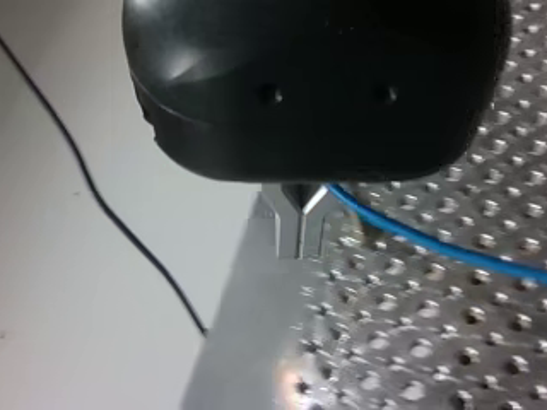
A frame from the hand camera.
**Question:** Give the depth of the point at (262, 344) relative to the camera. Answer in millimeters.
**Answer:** 271 mm

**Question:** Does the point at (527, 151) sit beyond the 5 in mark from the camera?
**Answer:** yes

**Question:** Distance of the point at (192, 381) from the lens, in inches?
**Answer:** 10.7 in

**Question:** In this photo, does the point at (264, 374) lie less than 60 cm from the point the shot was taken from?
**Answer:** yes

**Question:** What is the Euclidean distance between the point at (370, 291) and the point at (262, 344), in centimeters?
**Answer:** 6.3 cm

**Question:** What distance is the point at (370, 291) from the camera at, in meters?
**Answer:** 0.269 m

